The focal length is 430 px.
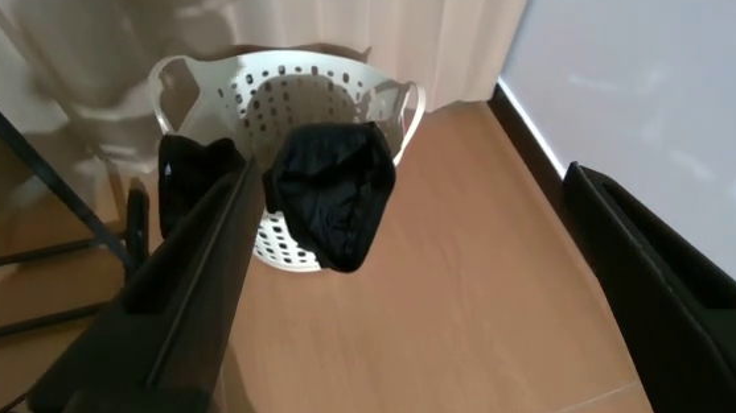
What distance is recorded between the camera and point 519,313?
35.78 inches

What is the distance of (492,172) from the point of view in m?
1.12

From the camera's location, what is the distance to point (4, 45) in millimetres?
778

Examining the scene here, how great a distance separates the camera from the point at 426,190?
107.8 cm

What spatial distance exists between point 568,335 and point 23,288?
1140 mm

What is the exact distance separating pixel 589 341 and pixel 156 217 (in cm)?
99.3

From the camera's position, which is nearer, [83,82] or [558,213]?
[83,82]

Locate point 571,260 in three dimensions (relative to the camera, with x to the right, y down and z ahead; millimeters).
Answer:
(475, 126, 984)

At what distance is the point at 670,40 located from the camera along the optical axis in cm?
65.8

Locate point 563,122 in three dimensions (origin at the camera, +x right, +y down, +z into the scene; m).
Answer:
(0.446, -0.193, 0.955)

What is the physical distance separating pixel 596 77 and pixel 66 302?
116.3 centimetres

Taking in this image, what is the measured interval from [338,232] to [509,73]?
755 millimetres

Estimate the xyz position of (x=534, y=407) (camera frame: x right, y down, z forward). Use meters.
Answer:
(0.318, 0.383, 0.810)

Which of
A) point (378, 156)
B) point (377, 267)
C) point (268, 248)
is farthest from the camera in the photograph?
point (377, 267)

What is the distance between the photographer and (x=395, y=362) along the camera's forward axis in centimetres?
84.7

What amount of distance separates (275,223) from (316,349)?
0.30 m

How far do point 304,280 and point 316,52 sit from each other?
0.50m

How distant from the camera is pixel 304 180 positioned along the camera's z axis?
2.115 ft

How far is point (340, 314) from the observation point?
35.27 inches

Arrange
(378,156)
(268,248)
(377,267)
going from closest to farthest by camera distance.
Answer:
(378,156) → (268,248) → (377,267)

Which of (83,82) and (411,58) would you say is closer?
(83,82)

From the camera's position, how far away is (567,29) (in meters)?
0.88
